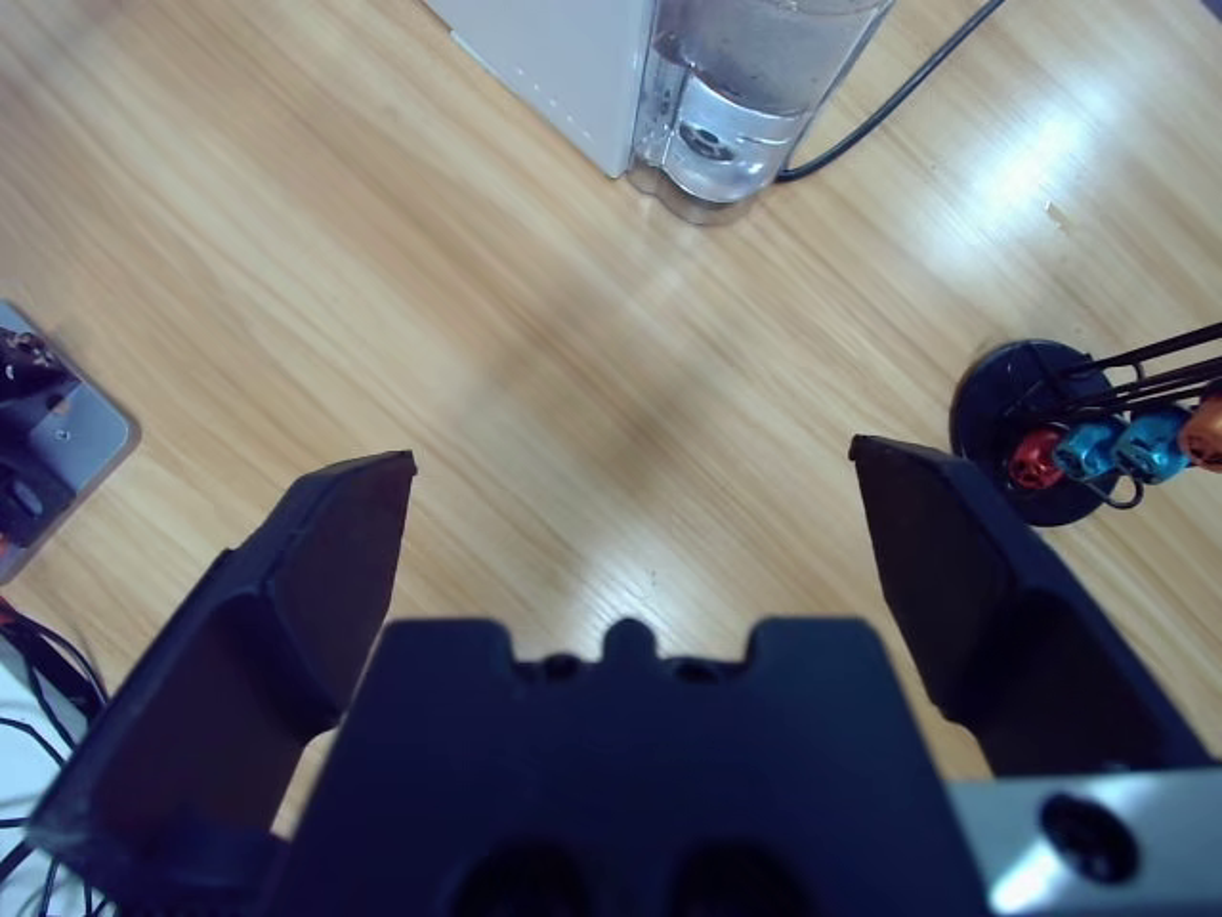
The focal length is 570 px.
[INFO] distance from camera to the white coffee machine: 24.2 cm
